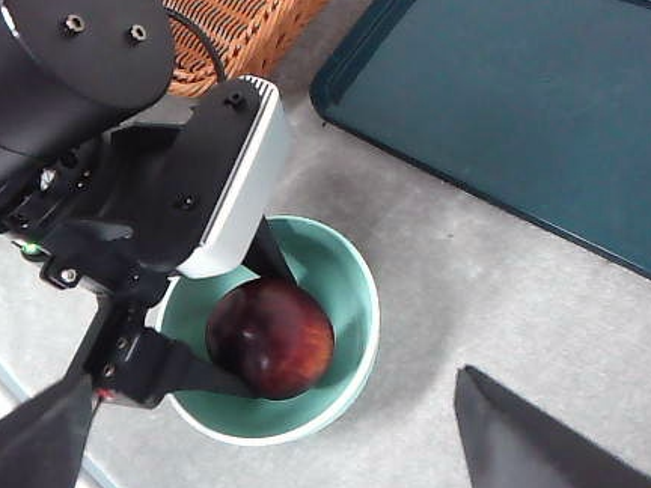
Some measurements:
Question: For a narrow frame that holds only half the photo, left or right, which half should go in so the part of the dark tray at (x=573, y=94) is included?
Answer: right

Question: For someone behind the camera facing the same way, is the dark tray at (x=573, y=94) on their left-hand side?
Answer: no

